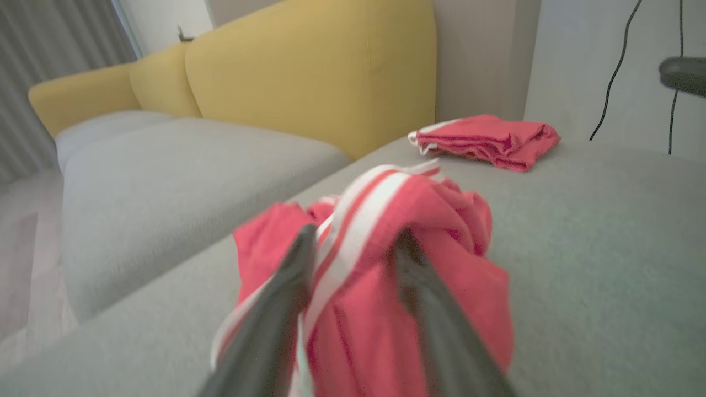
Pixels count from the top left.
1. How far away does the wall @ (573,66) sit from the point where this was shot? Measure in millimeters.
about 748 mm
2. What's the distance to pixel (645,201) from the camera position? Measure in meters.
about 0.264 m
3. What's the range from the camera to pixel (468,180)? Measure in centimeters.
about 32.8 cm
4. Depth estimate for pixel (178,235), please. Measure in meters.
about 0.412 m
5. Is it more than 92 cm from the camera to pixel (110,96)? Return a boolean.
true
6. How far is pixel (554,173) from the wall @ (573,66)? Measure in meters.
about 0.684 m
